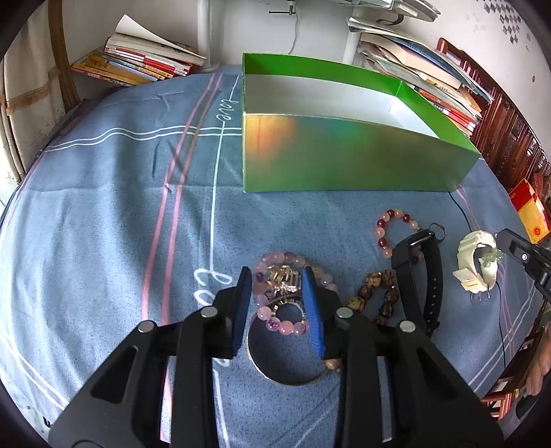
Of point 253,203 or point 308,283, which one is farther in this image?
point 253,203

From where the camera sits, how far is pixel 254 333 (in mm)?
114

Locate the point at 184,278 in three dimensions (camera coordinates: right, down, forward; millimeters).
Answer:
(-60, 40, 128)

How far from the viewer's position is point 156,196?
0.163 m

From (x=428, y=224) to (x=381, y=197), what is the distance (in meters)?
0.062

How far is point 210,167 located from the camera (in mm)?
189

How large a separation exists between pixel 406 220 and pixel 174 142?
10.01 inches

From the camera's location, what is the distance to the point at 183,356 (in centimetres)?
5.1

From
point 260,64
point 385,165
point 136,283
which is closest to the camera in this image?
point 136,283

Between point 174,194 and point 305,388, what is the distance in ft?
0.574

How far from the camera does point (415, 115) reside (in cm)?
25.7

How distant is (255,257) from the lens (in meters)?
0.143

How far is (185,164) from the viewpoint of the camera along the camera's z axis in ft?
0.617

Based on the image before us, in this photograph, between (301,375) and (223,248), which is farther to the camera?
(223,248)

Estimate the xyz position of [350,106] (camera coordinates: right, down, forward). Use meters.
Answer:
(0.125, -0.185, 0.299)

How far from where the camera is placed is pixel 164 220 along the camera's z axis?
0.151 m

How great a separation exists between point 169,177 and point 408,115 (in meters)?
0.363

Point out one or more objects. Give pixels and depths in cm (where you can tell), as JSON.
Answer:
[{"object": "pink bead bracelet", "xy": [275, 323]}, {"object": "blue cloth", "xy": [103, 223], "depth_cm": 14.0}, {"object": "metal bangle", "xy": [285, 372]}]
